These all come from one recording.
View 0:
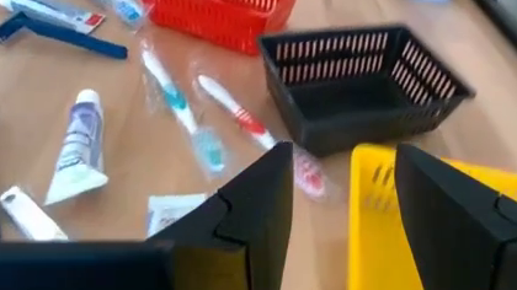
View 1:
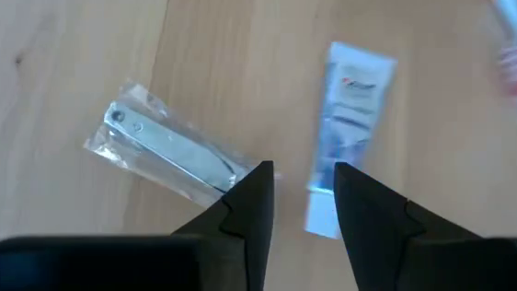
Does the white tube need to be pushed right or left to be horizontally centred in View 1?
Left
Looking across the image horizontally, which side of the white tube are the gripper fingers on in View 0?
Right
